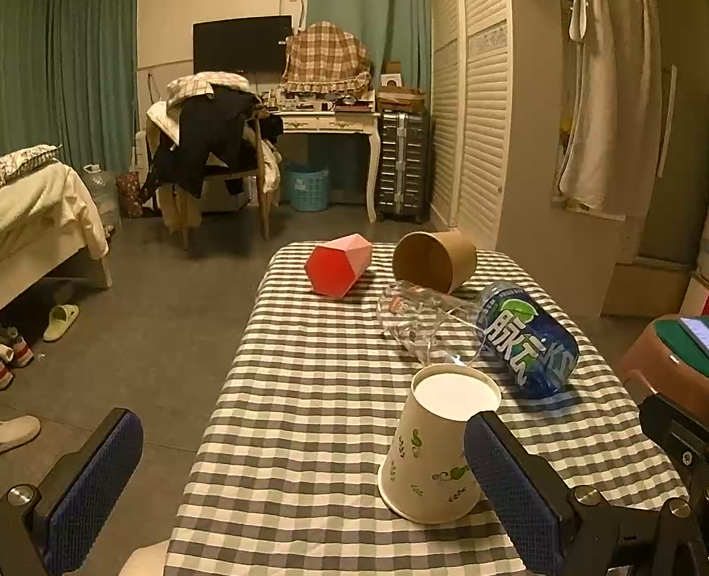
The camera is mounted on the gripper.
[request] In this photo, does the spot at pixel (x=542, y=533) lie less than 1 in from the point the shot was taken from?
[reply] no
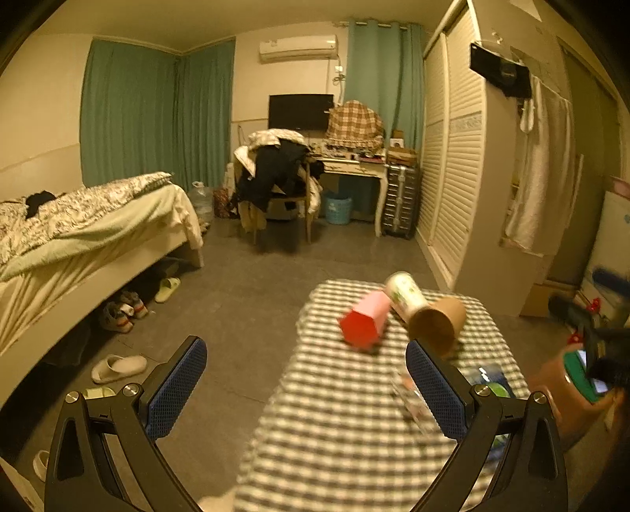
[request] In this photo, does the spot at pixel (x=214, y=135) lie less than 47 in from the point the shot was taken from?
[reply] no
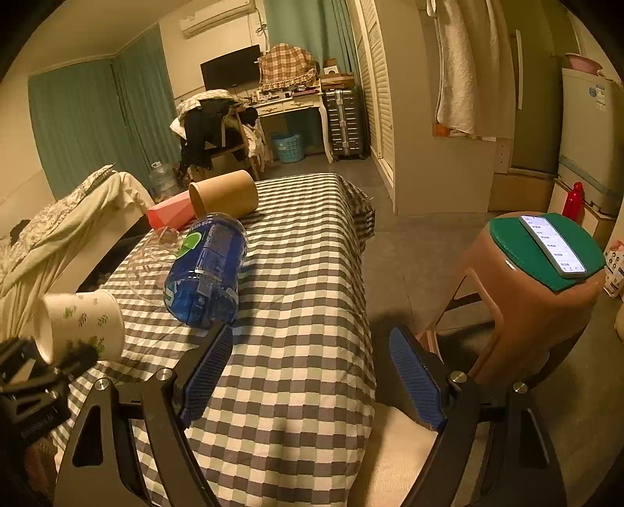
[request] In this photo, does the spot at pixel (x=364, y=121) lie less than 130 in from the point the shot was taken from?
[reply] yes
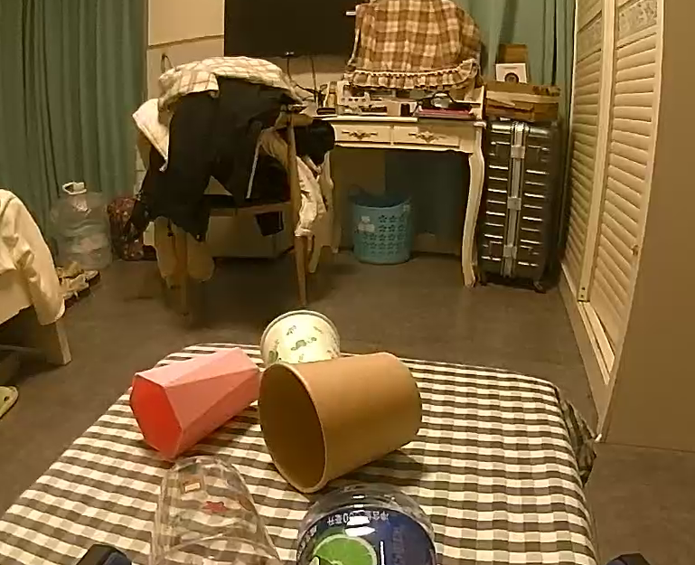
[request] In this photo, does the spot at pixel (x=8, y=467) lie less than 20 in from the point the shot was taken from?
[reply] no
